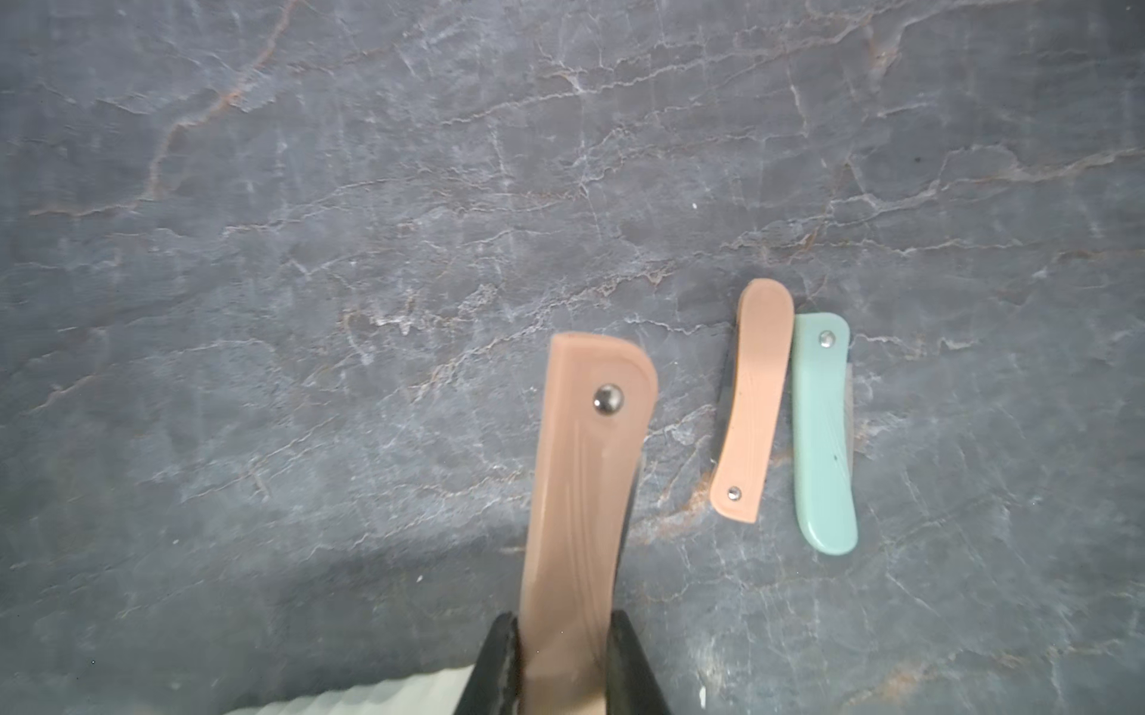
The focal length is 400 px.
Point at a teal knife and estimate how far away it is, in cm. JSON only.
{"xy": [820, 370], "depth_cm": 17.4}
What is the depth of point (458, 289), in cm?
20.0
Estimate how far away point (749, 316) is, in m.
0.177
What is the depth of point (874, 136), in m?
0.179
